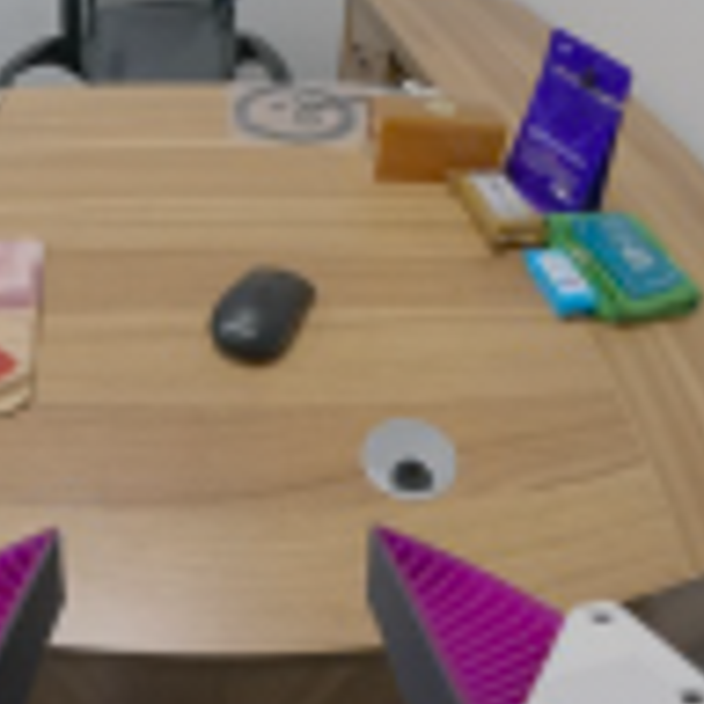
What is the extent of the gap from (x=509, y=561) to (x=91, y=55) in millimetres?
1301

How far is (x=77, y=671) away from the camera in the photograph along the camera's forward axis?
0.353 meters

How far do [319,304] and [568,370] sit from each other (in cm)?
22.7

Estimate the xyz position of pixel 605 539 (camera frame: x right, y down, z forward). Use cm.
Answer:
(18.9, 13.6, 42.7)

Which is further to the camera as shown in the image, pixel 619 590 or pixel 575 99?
pixel 575 99

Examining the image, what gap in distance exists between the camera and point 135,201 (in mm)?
610

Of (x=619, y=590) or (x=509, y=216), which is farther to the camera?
(x=509, y=216)

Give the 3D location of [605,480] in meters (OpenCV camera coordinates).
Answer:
(0.200, 0.100, 0.464)

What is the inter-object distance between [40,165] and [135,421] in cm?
38.4

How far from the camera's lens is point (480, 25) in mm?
1242

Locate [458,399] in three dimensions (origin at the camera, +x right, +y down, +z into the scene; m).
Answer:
(0.084, 0.038, 0.497)

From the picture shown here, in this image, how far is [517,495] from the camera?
1.458ft

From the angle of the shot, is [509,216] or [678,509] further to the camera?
[509,216]

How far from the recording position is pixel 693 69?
3.137 ft

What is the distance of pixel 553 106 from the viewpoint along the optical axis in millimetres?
668

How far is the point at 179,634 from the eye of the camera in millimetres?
334

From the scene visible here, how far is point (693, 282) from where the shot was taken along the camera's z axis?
62.4 centimetres

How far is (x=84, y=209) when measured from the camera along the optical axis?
59.1 centimetres

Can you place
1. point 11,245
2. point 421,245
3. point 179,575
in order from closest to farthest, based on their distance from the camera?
point 179,575, point 11,245, point 421,245

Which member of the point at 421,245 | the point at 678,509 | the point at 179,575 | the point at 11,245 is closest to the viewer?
the point at 179,575

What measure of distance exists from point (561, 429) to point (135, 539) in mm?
327

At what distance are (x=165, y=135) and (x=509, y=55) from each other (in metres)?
0.747

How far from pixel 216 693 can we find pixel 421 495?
0.213 metres
